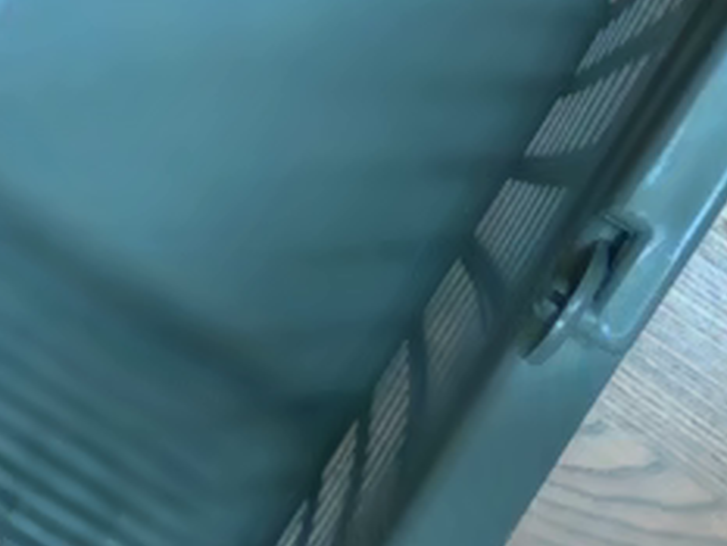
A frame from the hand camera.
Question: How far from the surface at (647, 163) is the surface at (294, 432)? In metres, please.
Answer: 0.298 metres

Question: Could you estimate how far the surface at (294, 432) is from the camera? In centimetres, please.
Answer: 43.0 centimetres

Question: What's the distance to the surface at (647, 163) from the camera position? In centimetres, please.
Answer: 15.2 centimetres

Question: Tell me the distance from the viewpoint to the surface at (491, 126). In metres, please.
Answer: 0.410 metres

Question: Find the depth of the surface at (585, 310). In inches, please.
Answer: 6.1 inches

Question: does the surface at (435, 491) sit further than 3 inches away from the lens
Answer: Yes

